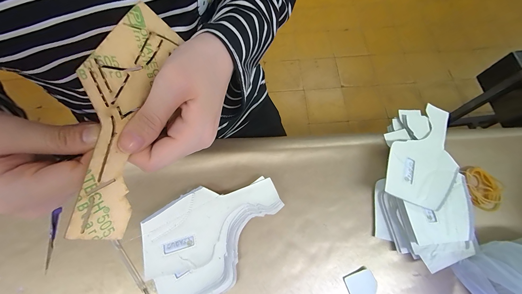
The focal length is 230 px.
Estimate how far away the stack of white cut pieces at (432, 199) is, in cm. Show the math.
Edges: (400, 109), (438, 271)
True size ≈ 21.4 cm
Size in the image = √((438 - 400)² + (271 - 109)²) = 166 px
Depth = focal length × true size / size in the image = 230 × 21.4 / 166 = 29.7 cm
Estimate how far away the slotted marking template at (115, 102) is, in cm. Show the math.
Edges: (144, 3), (73, 239)
True size ≈ 16.3 cm
Size in the image = √((144 - 73)² + (239 - 3)²) = 246 px
Depth = focal length × true size / size in the image = 230 × 16.3 / 246 = 15.2 cm
